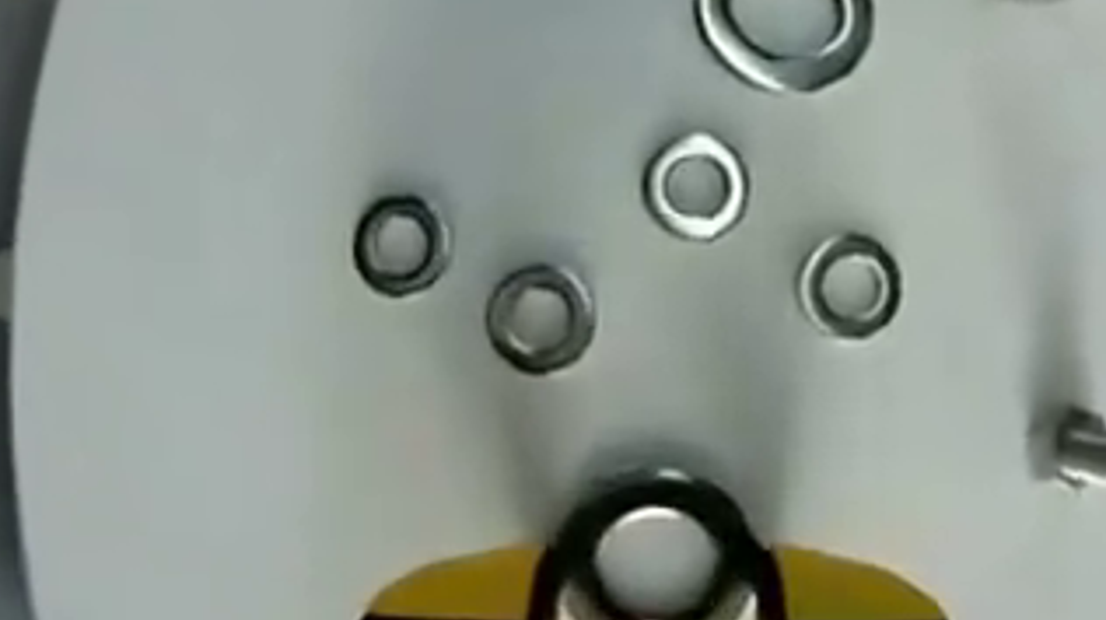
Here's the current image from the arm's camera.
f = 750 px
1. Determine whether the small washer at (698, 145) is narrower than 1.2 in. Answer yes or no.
yes
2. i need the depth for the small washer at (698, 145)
13.5 cm
